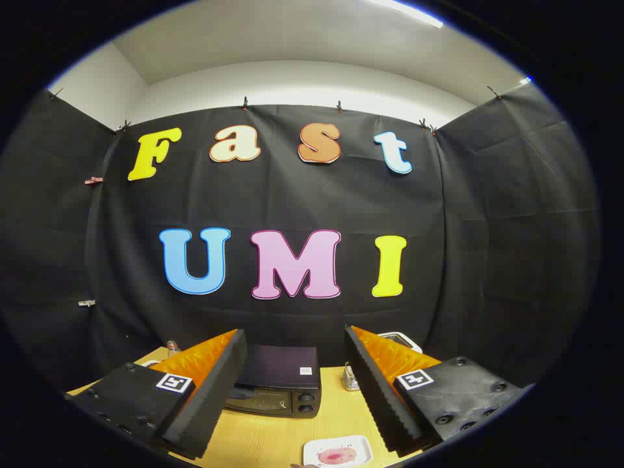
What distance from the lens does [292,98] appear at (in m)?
0.824

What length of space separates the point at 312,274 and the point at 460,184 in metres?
0.853

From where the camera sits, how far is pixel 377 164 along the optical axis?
836 millimetres

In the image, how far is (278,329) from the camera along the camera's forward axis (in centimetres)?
74.7

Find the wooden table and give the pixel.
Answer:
[265,442]

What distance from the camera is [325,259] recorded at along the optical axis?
0.784 metres

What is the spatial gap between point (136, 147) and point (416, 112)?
1.594 meters

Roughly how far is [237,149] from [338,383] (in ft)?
3.847

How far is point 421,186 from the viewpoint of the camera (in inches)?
33.64

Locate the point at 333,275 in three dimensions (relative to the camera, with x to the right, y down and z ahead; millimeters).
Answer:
(82, 180, 783)

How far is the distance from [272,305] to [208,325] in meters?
0.303

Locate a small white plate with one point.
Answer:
(338, 451)

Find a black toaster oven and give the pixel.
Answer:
[279,383]

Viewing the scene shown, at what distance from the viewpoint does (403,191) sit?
2.762ft

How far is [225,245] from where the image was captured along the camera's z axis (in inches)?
29.69

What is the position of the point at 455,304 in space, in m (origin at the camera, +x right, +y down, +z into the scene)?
(0.691, 0.376, 0.762)

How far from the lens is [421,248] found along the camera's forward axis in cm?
83.2
